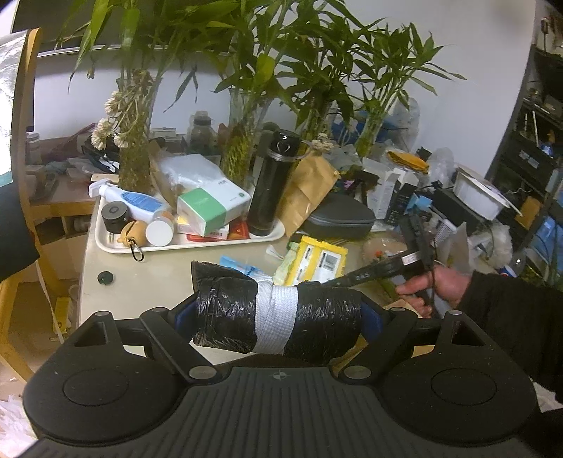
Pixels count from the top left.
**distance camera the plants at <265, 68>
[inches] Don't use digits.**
Sixteen inches

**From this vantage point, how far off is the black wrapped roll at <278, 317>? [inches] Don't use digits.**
Four inches

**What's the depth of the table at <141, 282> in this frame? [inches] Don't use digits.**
Sixteen inches

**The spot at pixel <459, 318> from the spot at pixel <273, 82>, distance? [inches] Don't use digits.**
Twenty-two inches

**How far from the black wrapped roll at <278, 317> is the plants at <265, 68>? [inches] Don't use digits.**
Eighteen inches

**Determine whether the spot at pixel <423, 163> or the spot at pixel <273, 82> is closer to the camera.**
The spot at pixel <273, 82>

